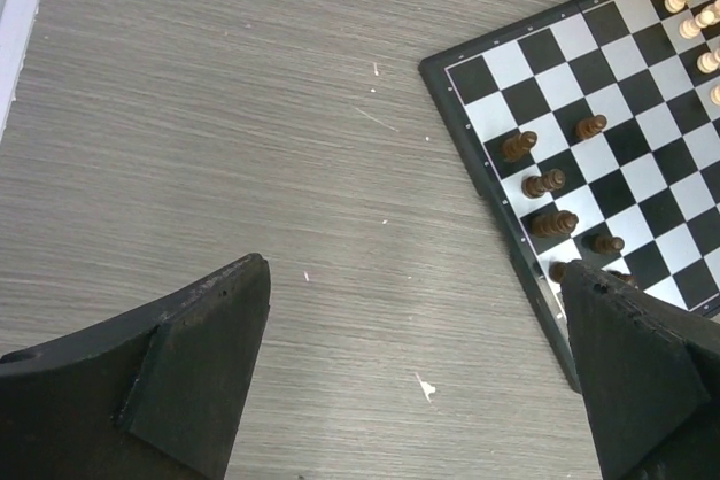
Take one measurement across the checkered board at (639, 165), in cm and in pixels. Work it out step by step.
Actual size ≈ 27.4 cm
Edge pixels: (562, 6), (712, 314)
Size in the image = √((712 − 562)² + (314 − 6)²) = 343 px
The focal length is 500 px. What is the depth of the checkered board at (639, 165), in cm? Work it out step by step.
Depth = focal length × actual size / size in the image = 500 × 27.4 / 343 = 39.9 cm
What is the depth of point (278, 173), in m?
0.365
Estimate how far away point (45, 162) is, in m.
0.339
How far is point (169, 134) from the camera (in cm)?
35.5
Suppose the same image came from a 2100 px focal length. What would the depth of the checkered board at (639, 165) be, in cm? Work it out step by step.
Depth = focal length × actual size / size in the image = 2100 × 27.4 / 343 = 167.8 cm
